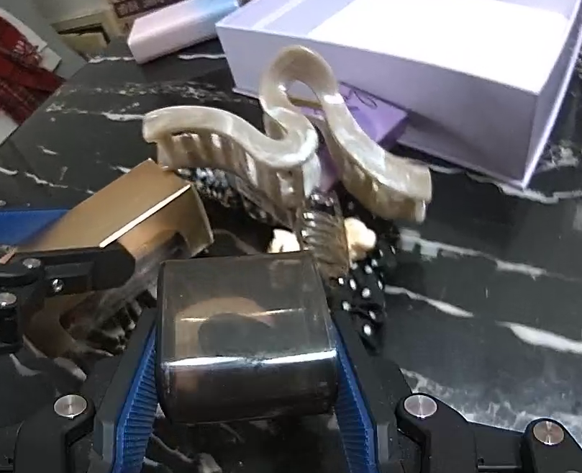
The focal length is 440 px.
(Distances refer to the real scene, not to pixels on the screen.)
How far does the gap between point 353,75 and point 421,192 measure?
10.2 centimetres

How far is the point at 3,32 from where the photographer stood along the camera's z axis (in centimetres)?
78.3

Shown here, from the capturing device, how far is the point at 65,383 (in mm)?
197

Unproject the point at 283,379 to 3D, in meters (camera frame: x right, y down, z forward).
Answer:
(-0.001, 0.033, 0.100)

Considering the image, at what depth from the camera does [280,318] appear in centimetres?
10.7

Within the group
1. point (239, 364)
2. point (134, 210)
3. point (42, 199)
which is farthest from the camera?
point (42, 199)

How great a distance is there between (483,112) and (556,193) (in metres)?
0.061

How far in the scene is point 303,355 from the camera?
0.102 m

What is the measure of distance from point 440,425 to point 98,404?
0.067 m

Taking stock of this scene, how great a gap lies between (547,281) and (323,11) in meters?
0.301

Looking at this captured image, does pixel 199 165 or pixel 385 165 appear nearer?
pixel 385 165

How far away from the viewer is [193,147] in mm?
187

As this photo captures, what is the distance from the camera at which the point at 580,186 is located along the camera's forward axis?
203 millimetres

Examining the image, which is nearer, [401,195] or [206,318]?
[206,318]

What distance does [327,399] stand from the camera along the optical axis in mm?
102

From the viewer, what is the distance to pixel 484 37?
0.304m

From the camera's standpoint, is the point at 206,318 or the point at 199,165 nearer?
the point at 206,318

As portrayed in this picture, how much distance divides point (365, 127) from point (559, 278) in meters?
0.124

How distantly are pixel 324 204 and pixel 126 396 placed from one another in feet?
0.365

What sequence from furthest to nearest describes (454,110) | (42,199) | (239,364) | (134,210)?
1. (42,199)
2. (454,110)
3. (134,210)
4. (239,364)

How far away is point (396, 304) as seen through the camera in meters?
0.190

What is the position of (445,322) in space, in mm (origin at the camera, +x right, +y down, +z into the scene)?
(66, 37, 179)

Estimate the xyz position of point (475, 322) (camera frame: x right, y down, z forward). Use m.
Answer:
(0.079, 0.037, 0.175)
